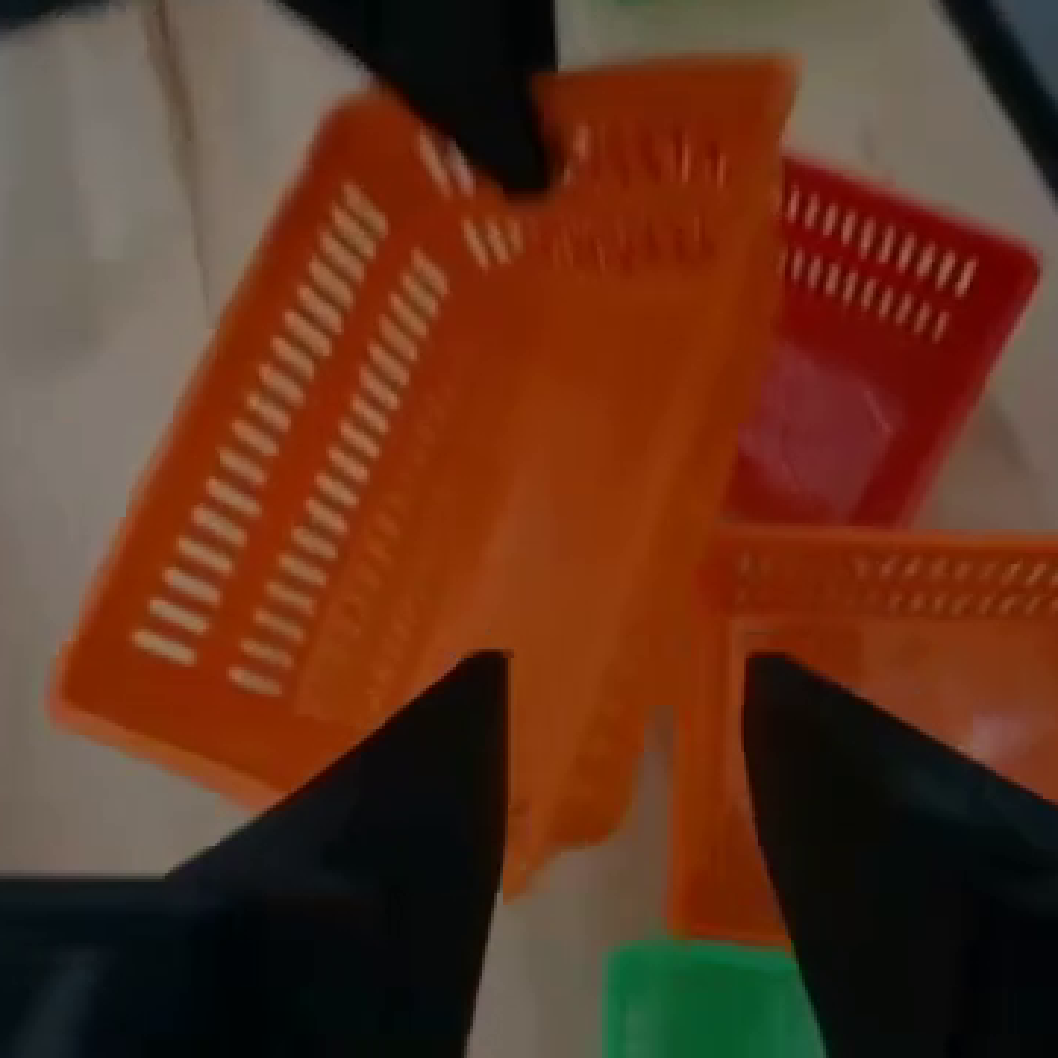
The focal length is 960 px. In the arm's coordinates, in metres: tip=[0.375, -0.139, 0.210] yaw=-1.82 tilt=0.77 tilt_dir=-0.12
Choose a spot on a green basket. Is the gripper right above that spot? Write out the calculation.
Green basket: at (709, 1000)
Spot straight below the gripper: (679, 866)
Offset right in the image ≈ 0.007 m
Offset up in the image ≈ -0.040 m
Image right, in the arm's axes = (cos(yaw), sin(yaw)) = (cos(-1.82), sin(-1.82)) = (-0.247, -0.969)
Image up, in the arm's axes = (-sin(yaw), cos(yaw)) = (0.969, -0.247)
Move = offset right · image right + offset up · image up = 0.007 · (-0.247, -0.969) + (-0.040) · (0.969, -0.247) = (-0.040, 0.003) m
Goal = tip + move = (0.375, -0.139) + (-0.040, 0.003) = (0.335, -0.136) m
Distance to move = √((-0.040)² + 0.003²) = 0.040 m
Lined up (within 0.02 m)? 0.040 ≥ 0.02, so no
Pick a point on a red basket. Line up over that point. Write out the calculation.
Red basket: at (912, 283)
Spot straight below the gripper: (679, 866)
Offset right in the image ≈ 0.094 m
Offset up in the image ≈ 0.191 m
Image right, in the arm's axes = (cos(yaw), sin(yaw)) = (cos(-1.82), sin(-1.82)) = (-0.247, -0.969)
Image up, in the arm's axes = (-sin(yaw), cos(yaw)) = (0.969, -0.247)
Move = offset right · image right + offset up · image up = 0.094 · (-0.247, -0.969) + 0.191 · (0.969, -0.247) = (0.162, -0.138) m
Goal = tip + move = (0.375, -0.139) + (0.162, -0.138) = (0.537, -0.277) m
Distance to move = √(0.162² + (-0.138)²) = 0.213 m
Lined up already (within 0.02 m)? 0.213 ≥ 0.02, so no
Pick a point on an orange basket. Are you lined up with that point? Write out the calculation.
Orange basket: at (1056, 650)
Spot straight below the gripper: (679, 866)
Offset right in the image ≈ 0.130 m
Offset up in the image ≈ 0.066 m
Image right, in the arm's axes = (cos(yaw), sin(yaw)) = (cos(-1.82), sin(-1.82)) = (-0.247, -0.969)
Image up, in the arm's axes = (-sin(yaw), cos(yaw)) = (0.969, -0.247)
Move = offset right · image right + offset up · image up = 0.130 · (-0.247, -0.969) + 0.066 · (0.969, -0.247) = (0.032, -0.142) m
Goal = tip + move = (0.375, -0.139) + (0.032, -0.142) = (0.407, -0.281) m
Distance to move = √(0.032² + (-0.142)²) = 0.146 m
Lined up (within 0.02 m)? 0.146 ≥ 0.02, so no
